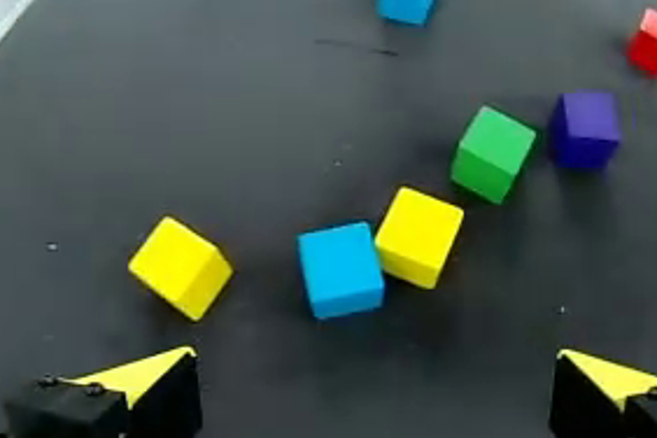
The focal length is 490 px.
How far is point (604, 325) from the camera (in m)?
0.211
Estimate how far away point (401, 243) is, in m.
0.202
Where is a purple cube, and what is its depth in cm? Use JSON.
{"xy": [588, 126], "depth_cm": 23.4}
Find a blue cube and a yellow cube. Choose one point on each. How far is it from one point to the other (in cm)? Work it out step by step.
Blue cube: at (338, 259), depth: about 19.9 cm
Yellow cube: at (415, 236), depth: about 20.4 cm
Gap in the image plane: about 3.3 cm
Depth gap = 20.4 - 19.9 = 0.5 cm
Straight-line distance = sqrt(gap in the image plane^2 + depth gap^2) = sqrt(3.3^2 + 0.5^2) = 3.3 cm
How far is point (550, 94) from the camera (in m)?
0.283
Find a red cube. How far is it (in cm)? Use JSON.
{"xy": [655, 50], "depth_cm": 27.9}
